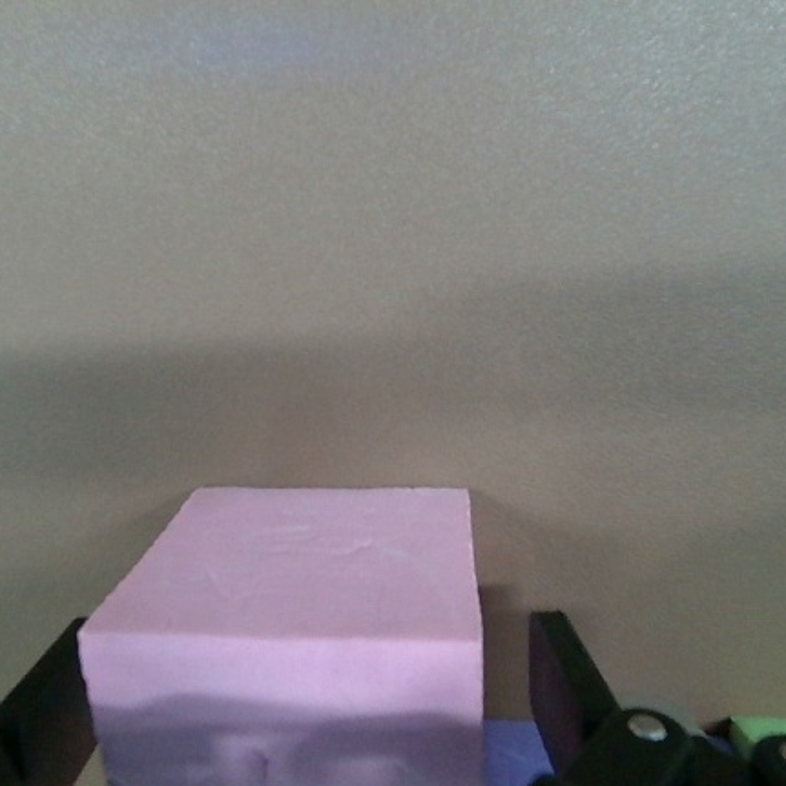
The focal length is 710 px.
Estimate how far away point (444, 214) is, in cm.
15.0
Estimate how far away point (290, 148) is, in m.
0.149
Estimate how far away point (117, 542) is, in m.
0.173
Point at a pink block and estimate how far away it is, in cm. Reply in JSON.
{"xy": [283, 655], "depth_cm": 11.1}
